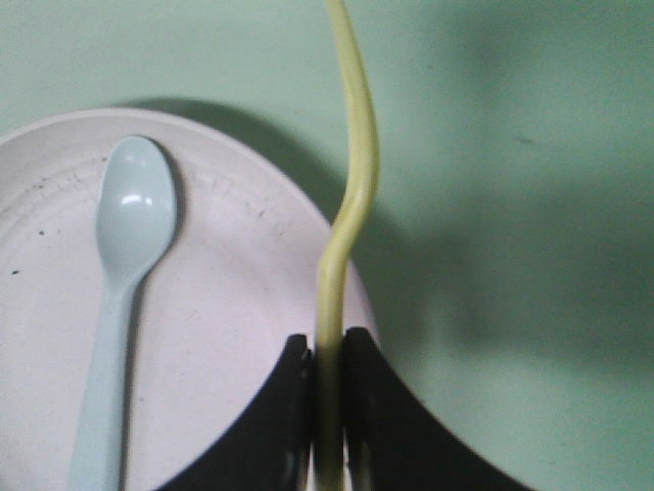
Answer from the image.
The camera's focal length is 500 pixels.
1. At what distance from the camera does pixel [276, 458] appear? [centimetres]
6.7 cm
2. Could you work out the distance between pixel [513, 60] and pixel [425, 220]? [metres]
0.064 m
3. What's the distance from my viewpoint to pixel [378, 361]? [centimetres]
9.6 cm
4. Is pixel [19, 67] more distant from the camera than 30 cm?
No
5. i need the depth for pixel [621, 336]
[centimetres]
17.7 cm
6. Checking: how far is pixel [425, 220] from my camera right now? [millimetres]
185 mm
